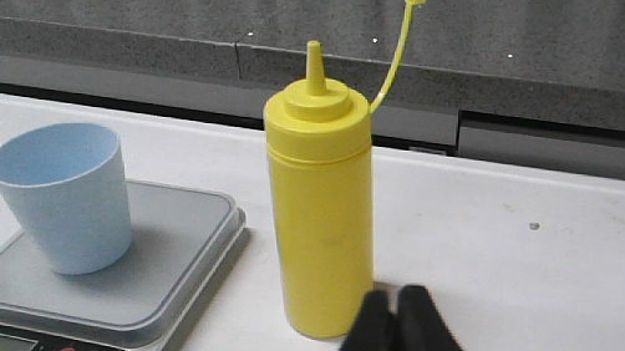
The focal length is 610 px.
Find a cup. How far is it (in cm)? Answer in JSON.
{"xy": [72, 196], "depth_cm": 37.1}
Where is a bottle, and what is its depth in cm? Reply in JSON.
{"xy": [316, 120], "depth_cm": 32.6}
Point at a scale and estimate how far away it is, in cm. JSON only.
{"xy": [84, 337], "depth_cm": 38.7}
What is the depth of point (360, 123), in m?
0.331
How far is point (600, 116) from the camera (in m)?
0.547
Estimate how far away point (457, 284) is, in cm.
46.6
